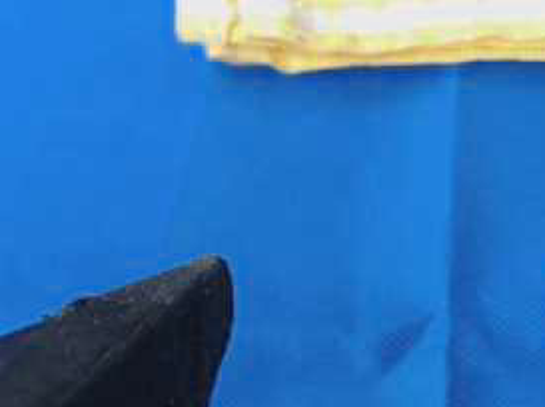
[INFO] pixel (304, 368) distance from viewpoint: 29.4 centimeters
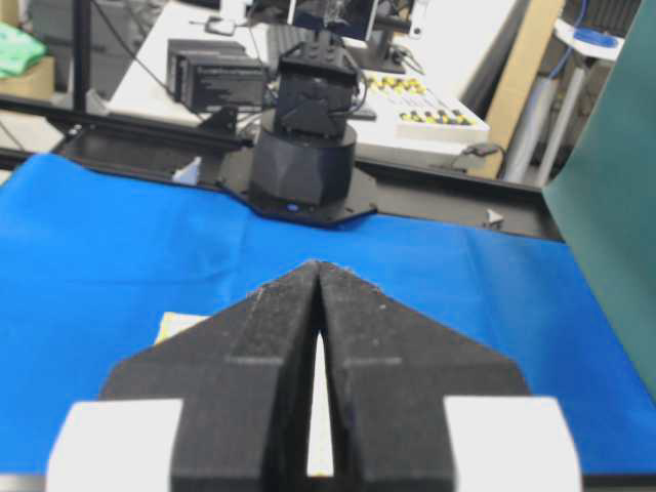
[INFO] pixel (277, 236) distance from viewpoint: 72.9 centimeters
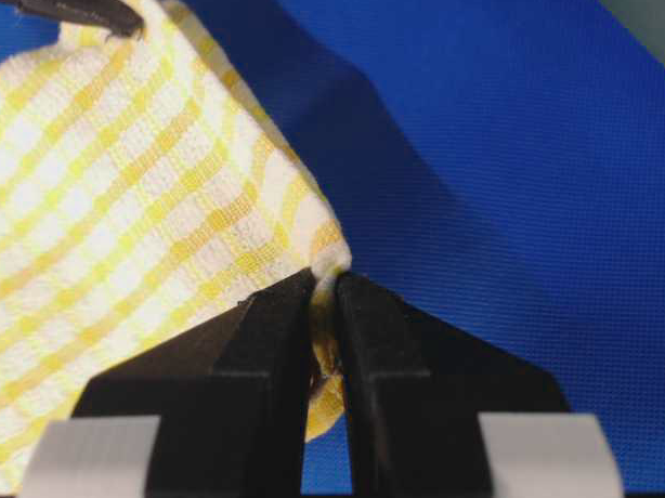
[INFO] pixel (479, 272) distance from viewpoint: 20.0 centimeters
